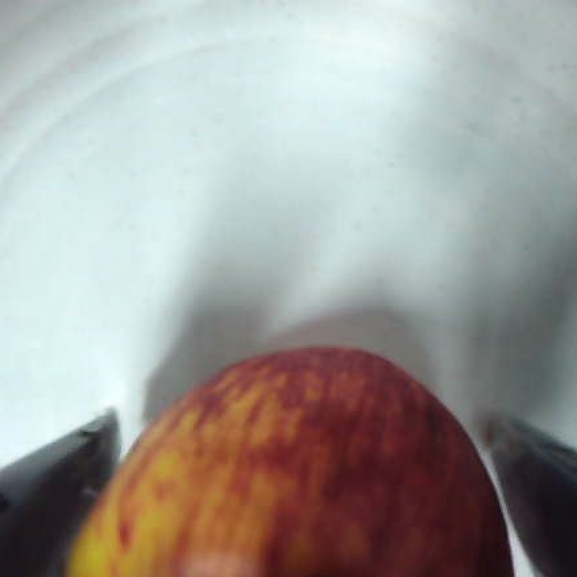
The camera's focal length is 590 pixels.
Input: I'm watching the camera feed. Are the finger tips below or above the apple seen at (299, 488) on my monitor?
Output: above
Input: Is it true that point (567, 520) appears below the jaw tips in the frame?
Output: yes
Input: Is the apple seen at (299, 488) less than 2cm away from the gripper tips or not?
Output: no
